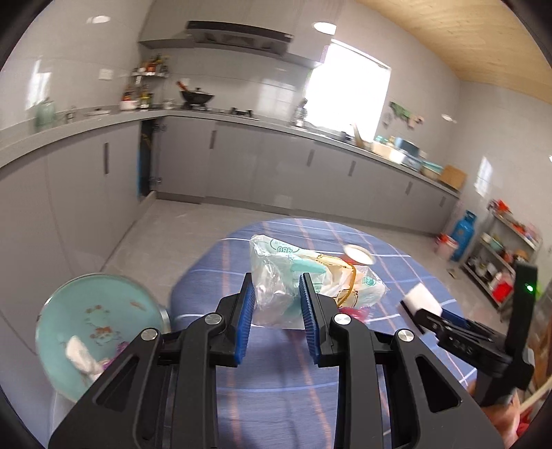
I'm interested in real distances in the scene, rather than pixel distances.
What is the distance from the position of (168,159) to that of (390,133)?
2.52 m

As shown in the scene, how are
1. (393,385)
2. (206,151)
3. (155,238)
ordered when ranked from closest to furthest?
(393,385), (155,238), (206,151)

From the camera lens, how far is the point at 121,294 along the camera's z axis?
272 mm

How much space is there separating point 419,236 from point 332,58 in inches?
99.21

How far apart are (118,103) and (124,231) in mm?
1226

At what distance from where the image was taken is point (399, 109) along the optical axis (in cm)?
209.4

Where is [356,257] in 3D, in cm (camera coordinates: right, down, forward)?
(12.0, 4.5, 30.1)

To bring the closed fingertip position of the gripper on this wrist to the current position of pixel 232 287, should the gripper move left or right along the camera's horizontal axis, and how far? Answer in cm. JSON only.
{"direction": "left", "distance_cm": 6.3}

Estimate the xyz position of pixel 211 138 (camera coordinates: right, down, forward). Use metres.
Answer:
(-0.510, -0.694, 1.510)

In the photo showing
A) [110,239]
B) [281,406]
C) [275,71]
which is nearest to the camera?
[281,406]

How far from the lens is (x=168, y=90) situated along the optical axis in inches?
64.08

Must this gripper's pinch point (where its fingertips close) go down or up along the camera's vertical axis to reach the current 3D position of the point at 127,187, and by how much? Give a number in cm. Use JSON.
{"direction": "up", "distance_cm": 27.0}

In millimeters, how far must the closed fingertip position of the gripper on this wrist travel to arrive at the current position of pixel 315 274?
27

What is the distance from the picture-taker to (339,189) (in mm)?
1932

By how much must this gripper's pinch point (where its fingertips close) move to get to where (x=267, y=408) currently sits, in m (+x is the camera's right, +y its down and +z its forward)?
(-0.009, 0.141, 0.021)

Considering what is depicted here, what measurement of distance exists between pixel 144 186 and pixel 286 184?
1.25m

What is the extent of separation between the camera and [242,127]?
1.51 meters

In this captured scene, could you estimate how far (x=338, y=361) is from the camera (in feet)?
0.21

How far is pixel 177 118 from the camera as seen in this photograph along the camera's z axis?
136.8 cm

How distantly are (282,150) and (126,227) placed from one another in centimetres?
129.8

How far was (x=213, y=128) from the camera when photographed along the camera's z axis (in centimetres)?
147.3

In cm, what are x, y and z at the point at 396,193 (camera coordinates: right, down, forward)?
(131.8, -37.4, 206.1)

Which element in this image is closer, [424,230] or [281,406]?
[281,406]

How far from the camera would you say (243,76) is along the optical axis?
1723mm

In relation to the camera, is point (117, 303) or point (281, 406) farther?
point (117, 303)

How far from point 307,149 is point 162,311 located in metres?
1.68

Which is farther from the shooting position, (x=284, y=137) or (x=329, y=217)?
(x=329, y=217)
